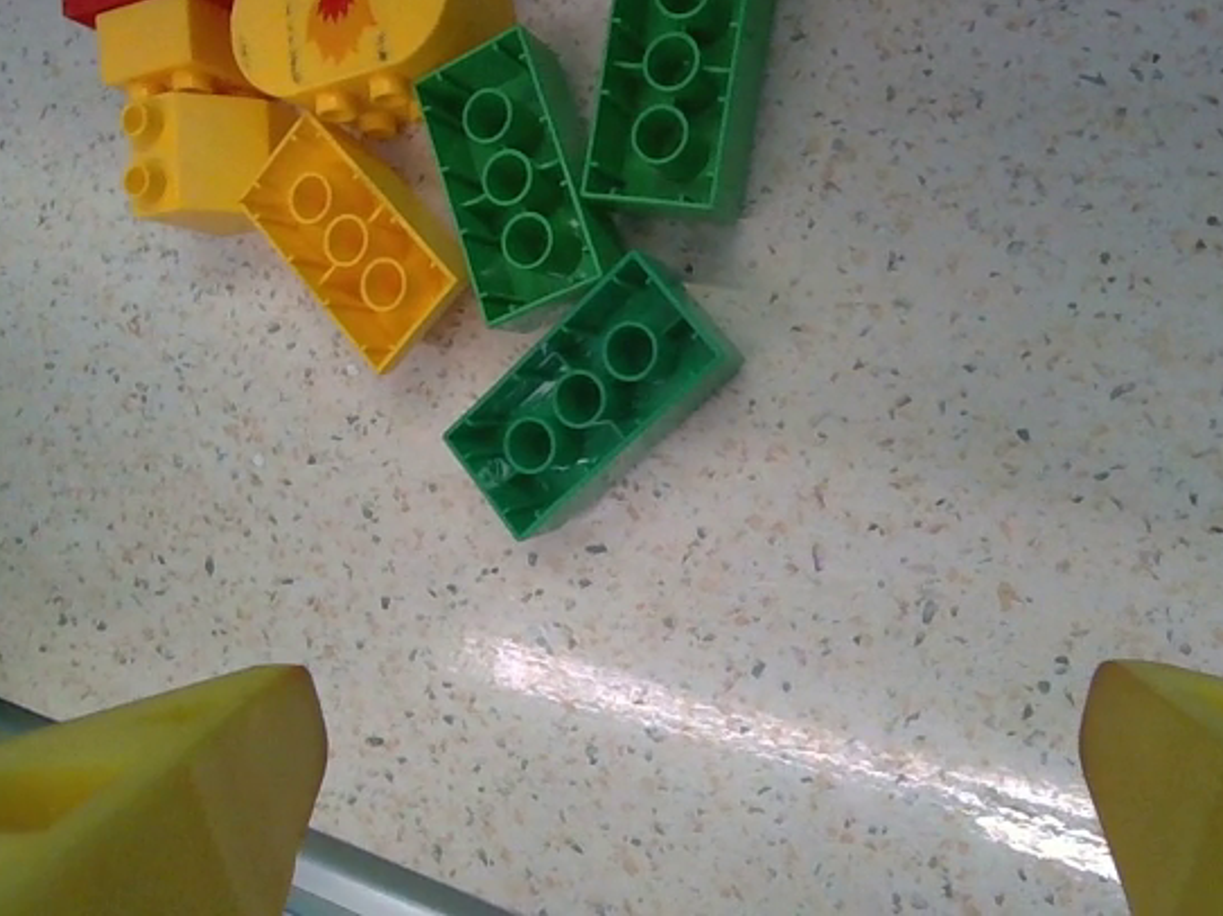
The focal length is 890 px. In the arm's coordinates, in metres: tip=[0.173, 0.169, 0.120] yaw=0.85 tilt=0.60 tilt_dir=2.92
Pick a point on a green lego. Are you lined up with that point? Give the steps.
Green lego: at (499, 116)
Spot straight below the gripper: (854, 564)
Error right in the image ≈ -0.080 m
Error up in the image ≈ 0.107 m
Image right, in the arm's axes = (cos(yaw), sin(yaw)) = (cos(0.85), sin(0.85)) = (0.660, 0.751)
Image up, in the arm's axes = (-sin(yaw), cos(yaw)) = (-0.751, 0.660)
Move = error right · image right + error up · image up = -0.080 · (0.660, 0.751) + 0.107 · (-0.751, 0.660) = (-0.133, 0.011) m
Goal = tip + move = (0.173, 0.169) + (-0.133, 0.011) = (0.040, 0.180) m
Length of the move = √((-0.133)² + 0.011²) = 0.133 m
Lined up (within 0.02 m)? 0.133 ≥ 0.02, so no
